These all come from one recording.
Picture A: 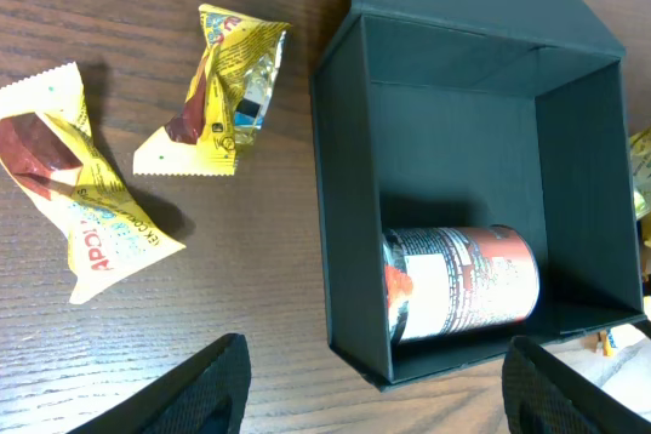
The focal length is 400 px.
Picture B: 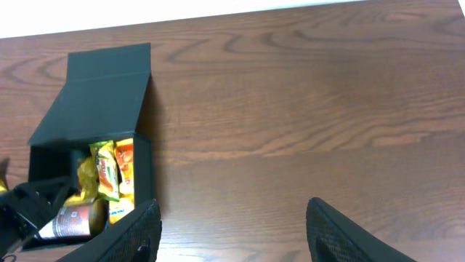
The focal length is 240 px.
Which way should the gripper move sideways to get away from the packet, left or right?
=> Right
